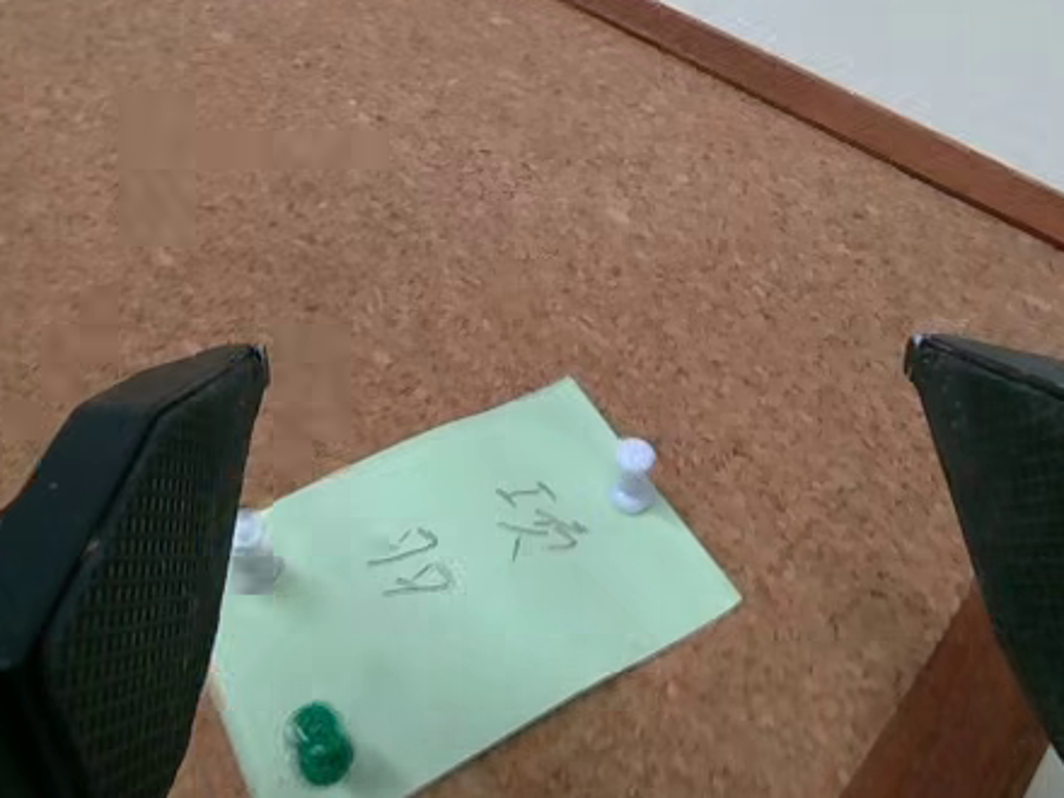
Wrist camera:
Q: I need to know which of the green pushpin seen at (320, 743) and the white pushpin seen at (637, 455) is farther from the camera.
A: the white pushpin
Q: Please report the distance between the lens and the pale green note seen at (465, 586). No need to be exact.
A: about 6 inches
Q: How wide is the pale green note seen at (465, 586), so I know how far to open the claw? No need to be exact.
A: about 3 inches
